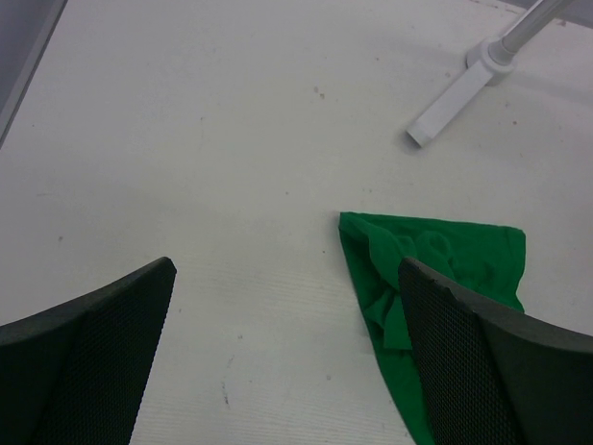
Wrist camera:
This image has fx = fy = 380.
What's the as-the-crow-flies distance from the surface at (284, 179) to the surface at (448, 23)?
Answer:
About 34.3 cm apart.
In terms of distance to the camera, which is greater: the surface at (448, 23) or the surface at (546, 332)?
Answer:
The surface at (448, 23) is more distant.
Judging from the image, how far is the surface at (346, 269) from the surface at (546, 332)?
Answer:
Close to 32.1 cm.
Give the depth of the surface at (456, 249) relative to the camera.
Answer:
41.3 cm from the camera.
How distant is the surface at (86, 354) from the surface at (456, 249)?
Answer:
Straight line: 39.5 cm.
How much more distant from the viewpoint is the surface at (218, 49) than the surface at (86, 354)?
Answer:
About 35.0 cm.
If I'm looking through this camera, how far away is the surface at (284, 179)?
Answer:
About 40.9 cm from the camera.
